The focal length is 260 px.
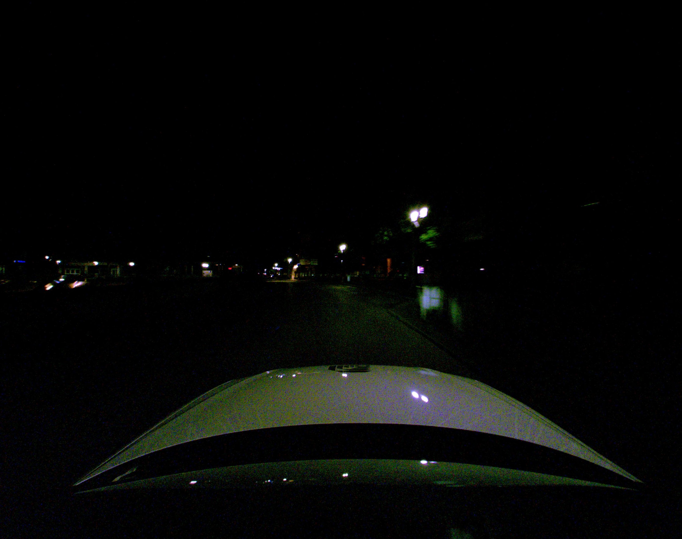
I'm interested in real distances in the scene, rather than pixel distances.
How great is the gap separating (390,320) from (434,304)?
244 cm

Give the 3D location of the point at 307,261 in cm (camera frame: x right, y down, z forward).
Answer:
(-791, -129, 5268)

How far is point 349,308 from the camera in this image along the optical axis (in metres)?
10.5

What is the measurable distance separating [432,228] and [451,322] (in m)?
13.0

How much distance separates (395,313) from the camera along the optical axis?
851 cm

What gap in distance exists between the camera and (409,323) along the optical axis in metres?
6.97

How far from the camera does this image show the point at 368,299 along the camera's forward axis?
13467mm

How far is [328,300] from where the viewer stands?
1310 cm

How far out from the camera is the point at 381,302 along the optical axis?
11960 millimetres

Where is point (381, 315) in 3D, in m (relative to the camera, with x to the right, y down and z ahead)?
(1.21, 1.59, 8.73)

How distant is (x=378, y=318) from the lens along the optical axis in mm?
8028

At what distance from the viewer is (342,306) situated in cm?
1097

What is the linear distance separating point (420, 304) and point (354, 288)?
44.8 ft

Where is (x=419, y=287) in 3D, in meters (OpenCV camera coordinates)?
(2.69, 0.70, 9.28)

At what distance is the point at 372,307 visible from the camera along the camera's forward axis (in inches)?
408
